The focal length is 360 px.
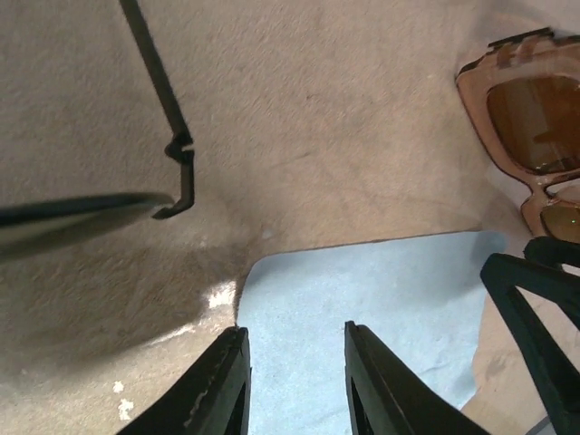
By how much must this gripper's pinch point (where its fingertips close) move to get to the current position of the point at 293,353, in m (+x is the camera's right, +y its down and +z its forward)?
(-0.001, 0.016, 0.034)

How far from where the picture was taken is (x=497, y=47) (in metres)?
0.126

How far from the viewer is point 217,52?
0.298 ft

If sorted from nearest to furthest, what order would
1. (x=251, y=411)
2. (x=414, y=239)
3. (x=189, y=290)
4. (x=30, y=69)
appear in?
(x=30, y=69) → (x=189, y=290) → (x=251, y=411) → (x=414, y=239)

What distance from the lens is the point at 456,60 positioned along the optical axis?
136 millimetres

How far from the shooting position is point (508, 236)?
0.618 ft

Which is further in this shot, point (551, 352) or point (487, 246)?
point (487, 246)

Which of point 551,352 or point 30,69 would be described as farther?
point 551,352

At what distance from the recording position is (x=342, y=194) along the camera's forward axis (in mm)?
123

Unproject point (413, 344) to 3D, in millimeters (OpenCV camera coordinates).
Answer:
(58, 60, 167)

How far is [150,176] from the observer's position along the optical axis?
0.294 feet

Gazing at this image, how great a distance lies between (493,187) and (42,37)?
179mm

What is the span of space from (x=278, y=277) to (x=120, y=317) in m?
0.048

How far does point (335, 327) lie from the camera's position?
137 mm

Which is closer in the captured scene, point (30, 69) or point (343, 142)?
point (30, 69)

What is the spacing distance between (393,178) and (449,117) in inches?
1.45

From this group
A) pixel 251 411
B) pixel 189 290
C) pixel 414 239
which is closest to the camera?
pixel 189 290

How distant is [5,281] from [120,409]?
48 millimetres

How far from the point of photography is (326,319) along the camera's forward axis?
134 millimetres

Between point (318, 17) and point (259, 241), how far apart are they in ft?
0.225

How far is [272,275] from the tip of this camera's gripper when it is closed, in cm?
2.7

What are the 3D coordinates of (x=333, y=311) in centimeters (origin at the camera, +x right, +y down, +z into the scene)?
(1.6, 3.5, 13.4)

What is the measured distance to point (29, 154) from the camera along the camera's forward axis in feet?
0.249

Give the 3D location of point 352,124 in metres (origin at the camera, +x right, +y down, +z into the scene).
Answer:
(0.021, -0.031, 0.118)

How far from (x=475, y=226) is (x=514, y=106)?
59 millimetres

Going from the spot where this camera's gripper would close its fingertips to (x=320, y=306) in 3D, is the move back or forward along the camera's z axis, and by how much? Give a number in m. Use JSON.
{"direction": "forward", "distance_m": 0.035}

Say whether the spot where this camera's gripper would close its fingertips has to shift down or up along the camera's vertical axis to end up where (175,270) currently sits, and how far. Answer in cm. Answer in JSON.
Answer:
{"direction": "up", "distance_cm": 1.9}
